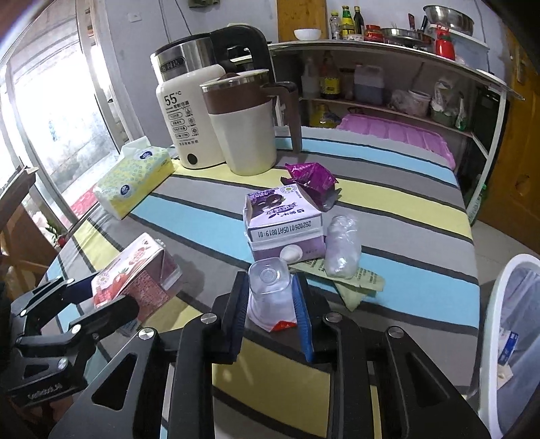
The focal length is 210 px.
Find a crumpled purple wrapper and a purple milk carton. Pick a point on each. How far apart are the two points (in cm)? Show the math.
Crumpled purple wrapper: pixel (311, 177), depth ≈ 19.6 cm
Purple milk carton: pixel (283, 220), depth ≈ 13.2 cm
Offset in the image plane ≈ 5.4 cm
Depth offset = 19.6 - 13.2 = 6.4 cm
Total distance = √(offset in the image plane² + depth offset²) = √(5.4² + 6.4²) = 8.4 cm
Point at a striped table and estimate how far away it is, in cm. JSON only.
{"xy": [405, 216], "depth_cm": 18.5}
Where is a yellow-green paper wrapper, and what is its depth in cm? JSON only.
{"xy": [357, 283], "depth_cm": 12.7}
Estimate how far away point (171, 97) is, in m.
0.236
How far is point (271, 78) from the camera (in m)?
0.205
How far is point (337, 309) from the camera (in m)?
0.138
